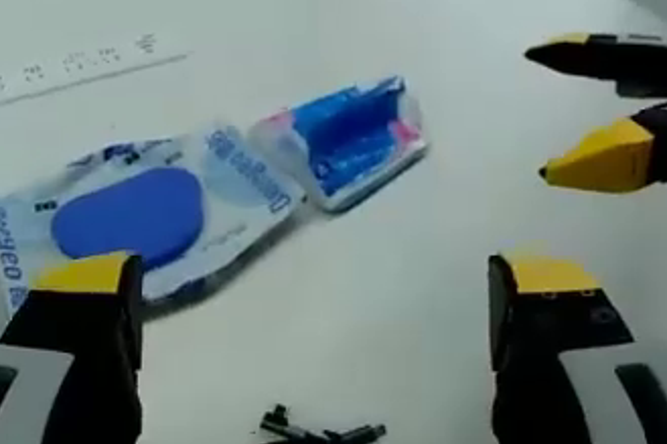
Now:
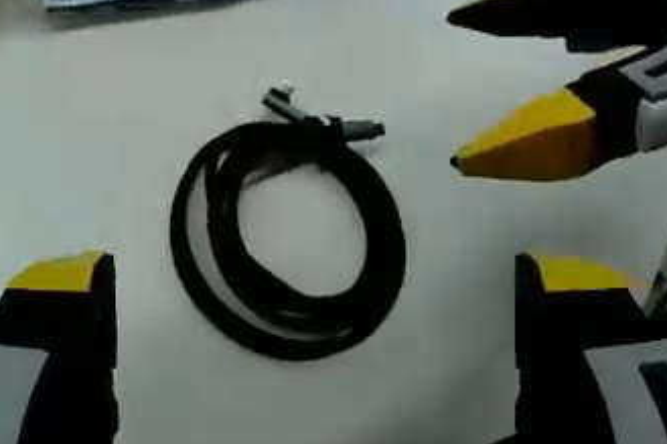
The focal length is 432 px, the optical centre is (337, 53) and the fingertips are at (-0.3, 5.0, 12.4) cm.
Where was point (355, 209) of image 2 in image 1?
out of view
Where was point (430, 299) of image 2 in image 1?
out of view
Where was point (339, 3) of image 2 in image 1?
[324, 255]
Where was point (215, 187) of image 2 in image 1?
out of view
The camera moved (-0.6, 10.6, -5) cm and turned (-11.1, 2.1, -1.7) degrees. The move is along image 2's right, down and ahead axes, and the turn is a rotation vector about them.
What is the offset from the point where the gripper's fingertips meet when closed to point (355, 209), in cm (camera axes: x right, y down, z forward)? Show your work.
In image 1: out of view, so can't triangulate
Depth by eye ≈ 23.6 cm
Right of the camera ≈ 1.0 cm
Down from the camera ≈ 8.9 cm
From the fingertips = (right, down, depth) - fingertips = (1.0, 8.9, 23.6) - (-0.3, 5.0, 12.4) = (1.3, 3.9, 11.2) cm
Would the fingertips close on that exact spot? no
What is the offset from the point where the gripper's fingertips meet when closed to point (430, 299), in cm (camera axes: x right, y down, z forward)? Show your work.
In image 1: out of view, so can't triangulate
Depth by eye ≈ 20.6 cm
Right of the camera ≈ 5.1 cm
Down from the camera ≈ 13.5 cm
From the fingertips = (right, down, depth) - fingertips = (5.1, 13.5, 20.6) - (-0.3, 5.0, 12.4) = (5.4, 8.5, 8.2) cm
Would the fingertips close on that exact spot? no
